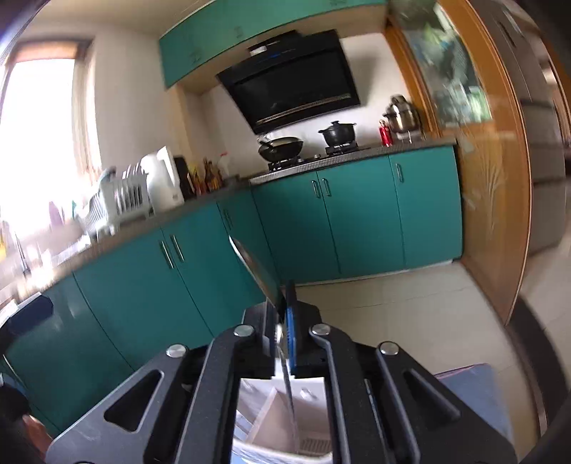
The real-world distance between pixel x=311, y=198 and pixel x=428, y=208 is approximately seventy centimetres.
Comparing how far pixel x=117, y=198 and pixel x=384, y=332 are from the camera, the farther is pixel x=384, y=332.
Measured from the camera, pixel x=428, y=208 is one hundred five centimetres away.
